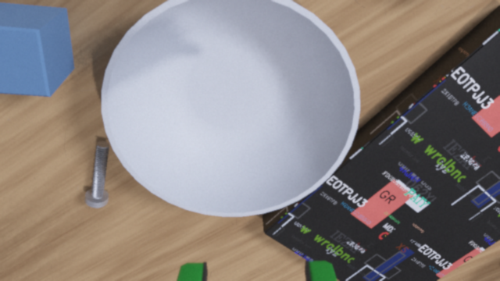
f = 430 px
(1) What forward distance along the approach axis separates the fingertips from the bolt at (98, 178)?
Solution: 0.129 meters
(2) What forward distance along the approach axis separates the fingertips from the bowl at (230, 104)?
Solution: 0.140 meters
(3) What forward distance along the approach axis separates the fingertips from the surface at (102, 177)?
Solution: 0.130 meters
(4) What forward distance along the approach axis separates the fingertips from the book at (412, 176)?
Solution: 0.127 meters
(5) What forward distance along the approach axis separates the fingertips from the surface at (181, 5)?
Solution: 0.110 meters
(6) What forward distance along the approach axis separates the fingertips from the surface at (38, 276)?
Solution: 0.134 meters
